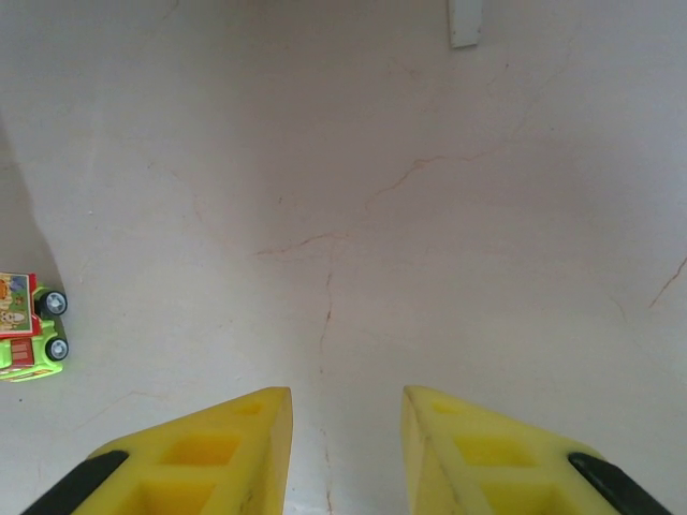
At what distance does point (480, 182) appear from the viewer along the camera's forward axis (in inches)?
6.83

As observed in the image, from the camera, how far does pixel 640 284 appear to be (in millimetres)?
154

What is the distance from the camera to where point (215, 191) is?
0.667 ft

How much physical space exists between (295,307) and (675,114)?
0.552 ft

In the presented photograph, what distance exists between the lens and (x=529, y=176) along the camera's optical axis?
169 millimetres

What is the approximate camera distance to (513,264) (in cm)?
16.6

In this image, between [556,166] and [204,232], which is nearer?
[556,166]

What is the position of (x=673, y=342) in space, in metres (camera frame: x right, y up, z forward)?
(0.118, -0.030, 0.149)

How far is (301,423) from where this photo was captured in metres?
0.177

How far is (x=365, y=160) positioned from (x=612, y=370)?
0.416 ft

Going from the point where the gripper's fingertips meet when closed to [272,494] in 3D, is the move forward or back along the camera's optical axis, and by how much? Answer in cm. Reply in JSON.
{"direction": "back", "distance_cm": 2.1}

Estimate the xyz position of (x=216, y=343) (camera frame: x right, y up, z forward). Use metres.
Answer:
(-0.057, -0.039, 0.191)

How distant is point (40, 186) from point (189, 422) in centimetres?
22.2

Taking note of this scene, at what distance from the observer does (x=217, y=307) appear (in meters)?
0.194

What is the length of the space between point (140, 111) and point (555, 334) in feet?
0.737

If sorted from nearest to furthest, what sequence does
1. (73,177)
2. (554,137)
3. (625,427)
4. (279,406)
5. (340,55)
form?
(279,406), (625,427), (554,137), (340,55), (73,177)

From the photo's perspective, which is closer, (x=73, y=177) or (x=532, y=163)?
(x=532, y=163)

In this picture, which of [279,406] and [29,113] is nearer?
[279,406]

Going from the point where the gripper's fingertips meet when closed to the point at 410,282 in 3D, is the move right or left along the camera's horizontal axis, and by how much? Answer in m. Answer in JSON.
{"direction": "right", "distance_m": 0.027}

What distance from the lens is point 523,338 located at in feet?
0.528

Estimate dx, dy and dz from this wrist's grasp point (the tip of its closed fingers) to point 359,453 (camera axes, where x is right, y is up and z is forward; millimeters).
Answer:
(6, -45, 75)

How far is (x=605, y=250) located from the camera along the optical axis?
158 mm

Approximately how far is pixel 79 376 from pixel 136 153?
0.379 ft

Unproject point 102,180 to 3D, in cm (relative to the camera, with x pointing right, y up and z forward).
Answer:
(-12.6, 4.1, 22.1)

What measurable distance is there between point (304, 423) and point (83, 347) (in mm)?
120

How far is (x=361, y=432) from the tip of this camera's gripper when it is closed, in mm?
85

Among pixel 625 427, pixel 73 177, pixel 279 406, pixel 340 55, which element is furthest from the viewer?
pixel 73 177
